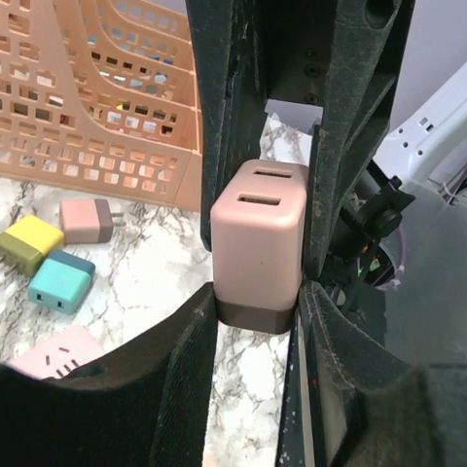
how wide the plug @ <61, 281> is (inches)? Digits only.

1.7

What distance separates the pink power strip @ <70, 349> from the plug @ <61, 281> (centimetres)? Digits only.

6.5

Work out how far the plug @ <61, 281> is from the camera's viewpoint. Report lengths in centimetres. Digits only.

36.6

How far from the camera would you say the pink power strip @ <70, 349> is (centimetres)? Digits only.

33.3

